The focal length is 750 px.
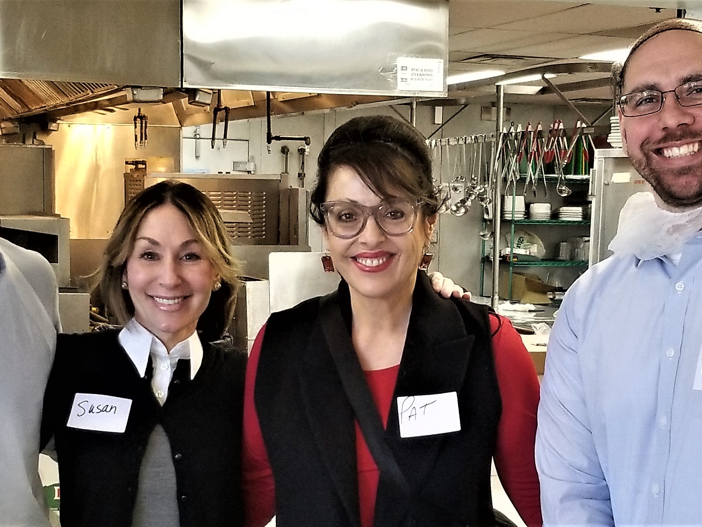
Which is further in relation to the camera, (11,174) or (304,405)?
(11,174)

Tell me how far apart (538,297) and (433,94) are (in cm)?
451

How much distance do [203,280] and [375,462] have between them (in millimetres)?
528

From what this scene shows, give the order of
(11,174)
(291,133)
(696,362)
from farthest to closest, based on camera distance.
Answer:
(291,133)
(11,174)
(696,362)

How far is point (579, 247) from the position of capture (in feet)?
25.3

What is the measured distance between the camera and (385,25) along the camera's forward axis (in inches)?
105

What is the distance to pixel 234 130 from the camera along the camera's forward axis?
25.0 ft

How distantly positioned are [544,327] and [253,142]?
4.66 m

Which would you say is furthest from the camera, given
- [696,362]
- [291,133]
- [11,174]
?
[291,133]

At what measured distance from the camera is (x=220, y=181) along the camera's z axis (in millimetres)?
4137

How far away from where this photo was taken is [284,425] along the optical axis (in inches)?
57.9

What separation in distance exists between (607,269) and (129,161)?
4414 millimetres

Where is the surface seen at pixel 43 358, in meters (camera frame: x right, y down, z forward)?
(-0.66, 0.20, 1.56)

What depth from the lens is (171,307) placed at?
5.14ft

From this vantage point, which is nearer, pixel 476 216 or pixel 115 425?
pixel 115 425

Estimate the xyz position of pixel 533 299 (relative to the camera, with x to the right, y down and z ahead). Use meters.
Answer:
(1.63, 0.33, 6.93)

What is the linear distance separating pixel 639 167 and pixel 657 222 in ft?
0.34

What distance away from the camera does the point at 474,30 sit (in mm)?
3812

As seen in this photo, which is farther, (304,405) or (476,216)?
(476,216)

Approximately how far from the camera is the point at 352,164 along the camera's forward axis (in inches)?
57.5

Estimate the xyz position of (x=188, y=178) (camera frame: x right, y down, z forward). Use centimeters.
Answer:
(-89, -47, 407)

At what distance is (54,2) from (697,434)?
207 centimetres

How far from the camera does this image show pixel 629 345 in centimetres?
137
